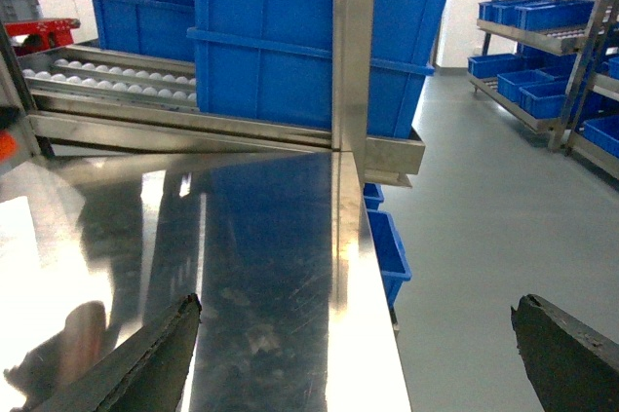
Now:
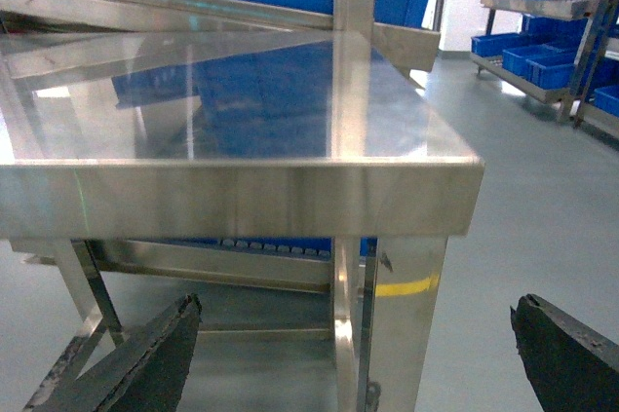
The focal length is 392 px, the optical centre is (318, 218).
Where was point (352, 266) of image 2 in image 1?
hidden
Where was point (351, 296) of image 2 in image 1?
hidden
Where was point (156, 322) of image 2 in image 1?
on the gripper
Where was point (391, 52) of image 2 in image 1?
[382, 159]
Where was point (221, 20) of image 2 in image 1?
[234, 140]
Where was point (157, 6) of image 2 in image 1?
[179, 130]
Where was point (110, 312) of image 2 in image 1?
hidden
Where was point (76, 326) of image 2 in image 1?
hidden
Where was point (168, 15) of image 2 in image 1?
[188, 137]
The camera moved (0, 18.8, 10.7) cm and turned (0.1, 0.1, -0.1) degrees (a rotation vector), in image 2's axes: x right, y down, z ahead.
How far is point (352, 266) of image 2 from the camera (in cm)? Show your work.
In image 1: hidden, so can't triangulate
Estimated depth: about 87.8 cm
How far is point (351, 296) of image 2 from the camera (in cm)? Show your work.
In image 1: hidden, so can't triangulate
Estimated depth: about 90.2 cm
